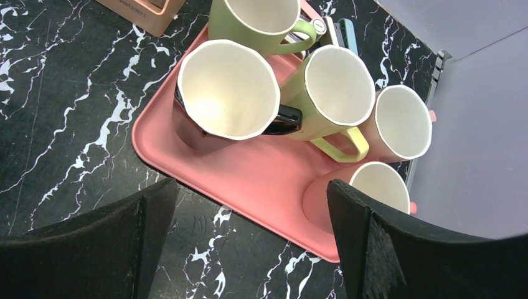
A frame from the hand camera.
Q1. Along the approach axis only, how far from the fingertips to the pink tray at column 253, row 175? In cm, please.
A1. 10.5 centimetres along the approach axis.

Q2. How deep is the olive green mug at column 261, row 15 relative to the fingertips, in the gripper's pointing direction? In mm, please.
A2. Roughly 237 millimetres ahead of the tips.

